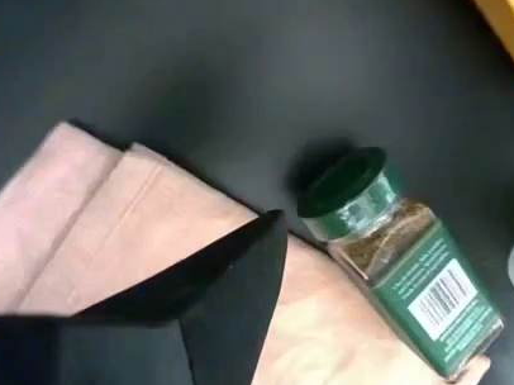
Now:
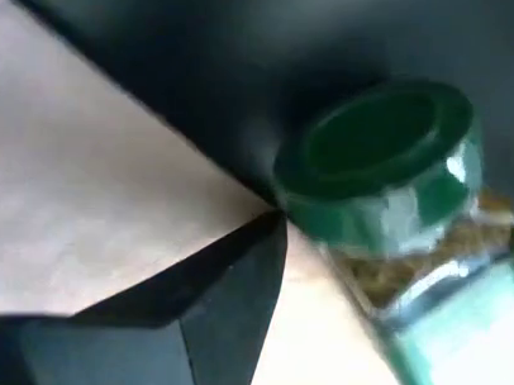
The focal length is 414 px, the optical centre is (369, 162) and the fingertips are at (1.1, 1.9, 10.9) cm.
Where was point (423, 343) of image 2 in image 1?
[397, 287]
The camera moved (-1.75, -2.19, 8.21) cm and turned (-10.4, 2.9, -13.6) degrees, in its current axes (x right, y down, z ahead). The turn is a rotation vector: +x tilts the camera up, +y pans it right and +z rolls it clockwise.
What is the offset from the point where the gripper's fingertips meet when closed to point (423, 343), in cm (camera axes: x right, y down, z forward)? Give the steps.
Match in image 1: (397, 287)
Lens distortion: small
Corrected for the turn = (397, 287) rotated by (10.4, -2.9, 13.6) degrees = (355, 210)
Disparity in y = 210 - 343 = -133 px
Pixels from centre = 210 - 162 = 48 px
Depth = (focal length * move down - pixels from centre * move ahead) / disparity = (414 * (-2.19) - 48 * 8.21) / (-133) = (-906.66 - 394.08) / (-133) = -1300.74 / (-133) = 9.8 cm
Right of the camera = (x - centre x) * depth / focal length = (423 - 369) * 9.8 / 414 = 1.3 cm
Down from the camera = (y - centre y) * depth / focal length = (343 - 162) * 9.8 / 414 = 4.3 cm
From the fingertips = (right, down, depth) - fingertips = (1.3, 4.3, 9.8) - (1.1, 1.9, 10.9) = (0.2, 2.4, -1.1) cm
If I closed now, would that point be between the fingertips? no
